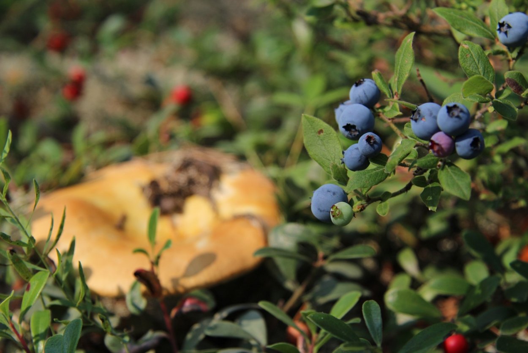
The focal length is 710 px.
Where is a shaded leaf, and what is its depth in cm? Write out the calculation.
Location: (465, 22)
Opposite edges: (434, 8), (494, 36)
Span in pixels = √((494 − 434)² + (36 − 8)²) = 66 px
Actual span ≈ 1.7 cm
Distance from the camera = focal length × actual span ÷ span in pixels = 710 × 1.7 ÷ 66 = 18.3 cm
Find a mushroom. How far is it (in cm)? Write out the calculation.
Location: (188, 217)
Opposite edges: (31, 230), (278, 211)
Span in pixels = √((278 − 31)² + (230 − 211)²) = 248 px
Actual span ≈ 9.0 cm
Distance from the camera = focal length × actual span ÷ span in pixels = 710 × 9.0 ÷ 248 = 25.8 cm
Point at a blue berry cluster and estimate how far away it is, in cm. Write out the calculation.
Location: (447, 129)
Opposite edges: (414, 111), (483, 149)
Span in pixels = √((483 − 414)² + (149 − 111)²) = 79 px
Actual span ≈ 1.7 cm
Distance from the camera = focal length × actual span ÷ span in pixels = 710 × 1.7 ÷ 79 = 15.3 cm
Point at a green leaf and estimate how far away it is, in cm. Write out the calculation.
Location: (323, 145)
Opposite edges: (306, 114), (344, 183)
Span in pixels = √((344 − 306)² + (183 − 114)²) = 79 px
Actual span ≈ 1.9 cm
Distance from the camera = focal length × actual span ÷ span in pixels = 710 × 1.9 ÷ 79 = 17.1 cm
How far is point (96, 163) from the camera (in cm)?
30.4
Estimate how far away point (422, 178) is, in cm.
16.4
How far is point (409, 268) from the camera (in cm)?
25.6
